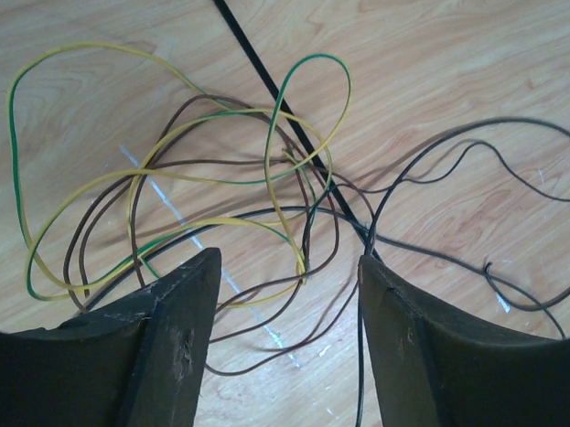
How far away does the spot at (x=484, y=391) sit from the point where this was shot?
Looks like 54mm.
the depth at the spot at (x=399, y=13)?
Roughly 211mm from the viewpoint.
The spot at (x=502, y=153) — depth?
Looks like 256mm.
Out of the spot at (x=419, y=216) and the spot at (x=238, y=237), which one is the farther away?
My answer is the spot at (x=419, y=216).
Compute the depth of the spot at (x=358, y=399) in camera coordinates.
Somewhere near 250mm.
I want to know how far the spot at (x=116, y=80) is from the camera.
169mm, roughly.
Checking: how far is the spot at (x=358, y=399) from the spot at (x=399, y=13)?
254mm or so.
